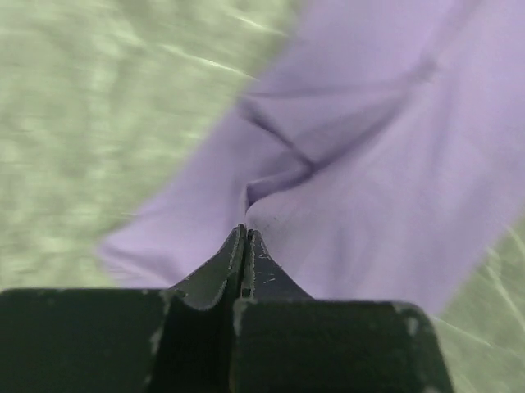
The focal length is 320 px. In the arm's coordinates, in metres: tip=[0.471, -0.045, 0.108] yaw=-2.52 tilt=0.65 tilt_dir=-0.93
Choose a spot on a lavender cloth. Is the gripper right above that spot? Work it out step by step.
Lavender cloth: at (371, 155)
Going straight down, the gripper lands at: (256, 194)
Gap right in the picture ≈ 0.083 m
Gap up in the picture ≈ 0.029 m
Picture right, in the arm's axes = (cos(yaw), sin(yaw)) = (cos(-2.52), sin(-2.52)) = (-0.813, -0.582)
Picture up, in the arm's axes = (-sin(yaw), cos(yaw)) = (0.582, -0.813)
Move = gap right × picture right + gap up × picture up = 0.083 × (-0.813, -0.582) + 0.029 × (0.582, -0.813) = (-0.051, -0.072) m
Target = tip + move = (0.471, -0.045) + (-0.051, -0.072) = (0.420, -0.117) m
Length of the move = √((-0.051)² + (-0.072)²) = 0.088 m
Lined up (within 0.02 m)? 0.088 ≥ 0.02, so no
